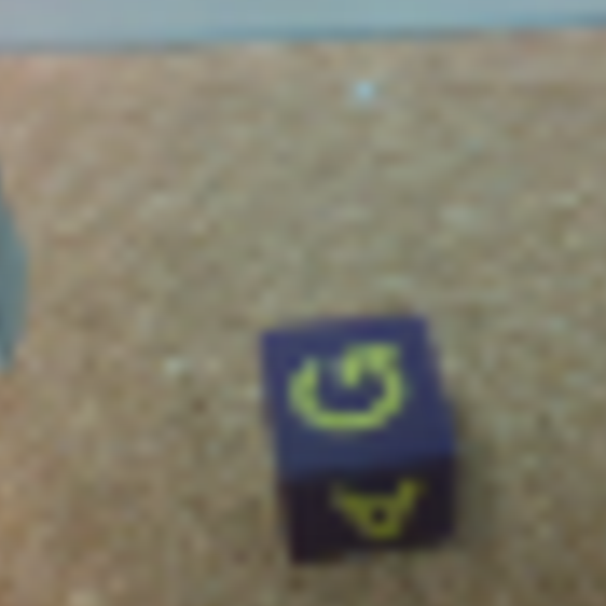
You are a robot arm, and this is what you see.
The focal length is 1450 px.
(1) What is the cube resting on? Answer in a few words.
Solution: a tan, speckled surface
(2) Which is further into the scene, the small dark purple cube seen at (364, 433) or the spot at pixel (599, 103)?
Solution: spot at pixel (599, 103)
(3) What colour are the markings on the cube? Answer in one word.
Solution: Yellow
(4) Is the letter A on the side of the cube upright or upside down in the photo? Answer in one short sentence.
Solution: The letter A appears upside down.
